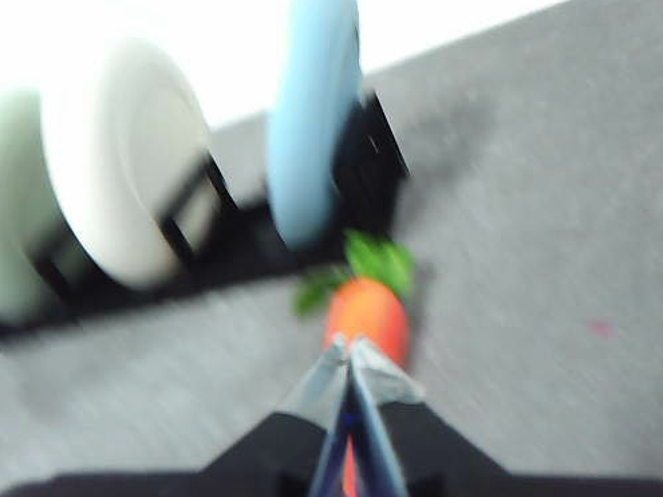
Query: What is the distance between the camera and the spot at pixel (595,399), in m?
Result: 0.277
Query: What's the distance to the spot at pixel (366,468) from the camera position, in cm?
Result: 10.5
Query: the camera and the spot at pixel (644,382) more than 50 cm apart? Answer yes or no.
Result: No.
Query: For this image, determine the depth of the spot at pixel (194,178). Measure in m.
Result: 0.534
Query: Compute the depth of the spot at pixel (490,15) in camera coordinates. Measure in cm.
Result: 72.1
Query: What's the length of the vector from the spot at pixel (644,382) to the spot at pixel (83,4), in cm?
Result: 80.6
